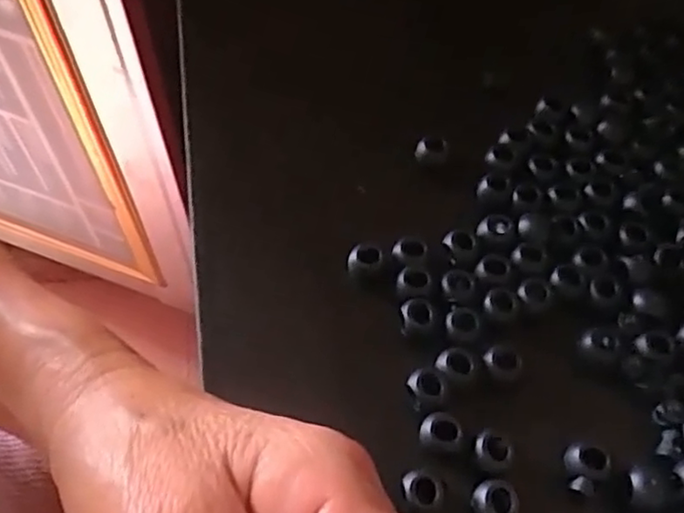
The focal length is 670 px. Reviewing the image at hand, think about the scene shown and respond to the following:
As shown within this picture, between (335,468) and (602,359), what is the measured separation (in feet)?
0.430

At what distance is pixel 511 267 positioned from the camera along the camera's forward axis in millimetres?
258

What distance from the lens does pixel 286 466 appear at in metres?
0.155

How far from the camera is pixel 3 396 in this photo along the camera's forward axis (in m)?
0.203

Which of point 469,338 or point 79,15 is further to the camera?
point 79,15

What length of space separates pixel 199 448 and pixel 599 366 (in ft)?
0.499

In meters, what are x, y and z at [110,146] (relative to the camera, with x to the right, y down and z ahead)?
(-0.232, -0.110, 0.670)

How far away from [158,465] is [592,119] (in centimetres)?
24.3

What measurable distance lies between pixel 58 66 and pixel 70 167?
18.0 centimetres

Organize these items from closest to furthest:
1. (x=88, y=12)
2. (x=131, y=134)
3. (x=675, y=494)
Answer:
1. (x=675, y=494)
2. (x=88, y=12)
3. (x=131, y=134)

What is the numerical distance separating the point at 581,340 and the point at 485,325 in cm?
3.6

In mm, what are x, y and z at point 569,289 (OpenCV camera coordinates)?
(88, 13, 257)

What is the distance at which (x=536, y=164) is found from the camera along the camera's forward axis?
287mm

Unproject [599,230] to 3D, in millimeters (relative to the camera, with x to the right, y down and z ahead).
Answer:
(105, -10, 269)

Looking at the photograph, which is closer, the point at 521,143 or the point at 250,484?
the point at 250,484

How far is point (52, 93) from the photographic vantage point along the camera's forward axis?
64.0cm

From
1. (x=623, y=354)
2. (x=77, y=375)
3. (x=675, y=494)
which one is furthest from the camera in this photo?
(x=623, y=354)

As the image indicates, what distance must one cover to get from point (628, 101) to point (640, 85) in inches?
0.65

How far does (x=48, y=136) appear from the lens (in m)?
0.712

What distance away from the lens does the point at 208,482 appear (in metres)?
0.151

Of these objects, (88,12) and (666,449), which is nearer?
(666,449)

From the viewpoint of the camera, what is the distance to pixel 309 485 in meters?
0.152

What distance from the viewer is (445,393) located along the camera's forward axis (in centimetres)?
22.8
